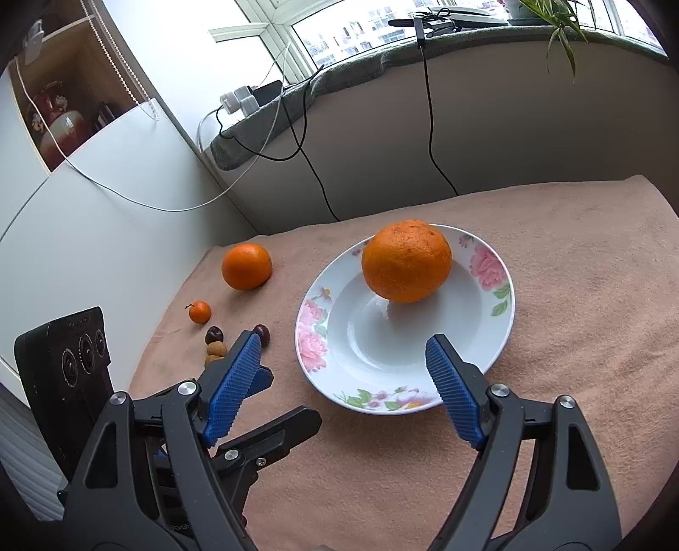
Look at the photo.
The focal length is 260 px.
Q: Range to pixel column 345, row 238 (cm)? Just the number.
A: 33.5
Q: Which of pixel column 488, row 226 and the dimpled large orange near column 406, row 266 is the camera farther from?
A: pixel column 488, row 226
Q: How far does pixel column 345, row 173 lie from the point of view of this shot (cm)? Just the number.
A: 45.4
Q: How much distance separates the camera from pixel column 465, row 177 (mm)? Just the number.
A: 388
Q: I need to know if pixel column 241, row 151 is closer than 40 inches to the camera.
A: yes
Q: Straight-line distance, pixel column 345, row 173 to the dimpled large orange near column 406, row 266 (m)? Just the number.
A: 0.325
